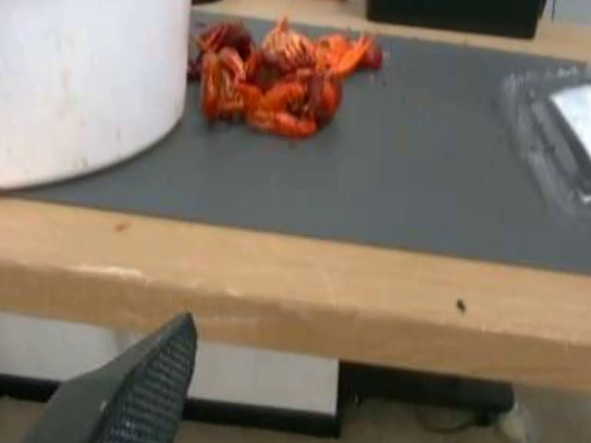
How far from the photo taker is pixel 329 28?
1.971 feet

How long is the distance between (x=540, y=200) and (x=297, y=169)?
150 mm

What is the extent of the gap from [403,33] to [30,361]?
41.10 inches

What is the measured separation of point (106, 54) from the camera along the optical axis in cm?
26.9

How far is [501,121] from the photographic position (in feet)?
1.293

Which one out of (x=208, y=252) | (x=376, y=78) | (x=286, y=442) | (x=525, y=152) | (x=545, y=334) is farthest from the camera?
(x=286, y=442)

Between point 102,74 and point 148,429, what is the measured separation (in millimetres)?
207

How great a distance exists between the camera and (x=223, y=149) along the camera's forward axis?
32.7cm

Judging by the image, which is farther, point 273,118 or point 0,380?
point 0,380

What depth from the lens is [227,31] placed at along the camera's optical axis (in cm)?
42.6

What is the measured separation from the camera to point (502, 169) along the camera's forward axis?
0.322 metres

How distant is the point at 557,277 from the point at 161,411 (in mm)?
203

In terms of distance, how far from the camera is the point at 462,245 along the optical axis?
252 mm

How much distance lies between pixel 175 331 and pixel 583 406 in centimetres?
140.2

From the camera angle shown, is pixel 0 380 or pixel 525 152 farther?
pixel 0 380

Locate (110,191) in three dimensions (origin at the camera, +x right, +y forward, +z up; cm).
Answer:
(-9.8, 28.2, 1.1)

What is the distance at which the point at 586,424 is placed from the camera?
1.171 meters

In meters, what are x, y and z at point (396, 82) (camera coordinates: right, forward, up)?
(0.094, 0.454, 0.095)

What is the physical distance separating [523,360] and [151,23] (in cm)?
23.1

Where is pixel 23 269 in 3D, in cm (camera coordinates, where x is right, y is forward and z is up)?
(-12.0, 23.5, -1.6)

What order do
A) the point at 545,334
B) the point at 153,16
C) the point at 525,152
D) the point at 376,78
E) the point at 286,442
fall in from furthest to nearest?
the point at 286,442 > the point at 376,78 > the point at 525,152 > the point at 153,16 > the point at 545,334

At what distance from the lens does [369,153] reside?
334mm

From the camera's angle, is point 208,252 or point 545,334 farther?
point 208,252
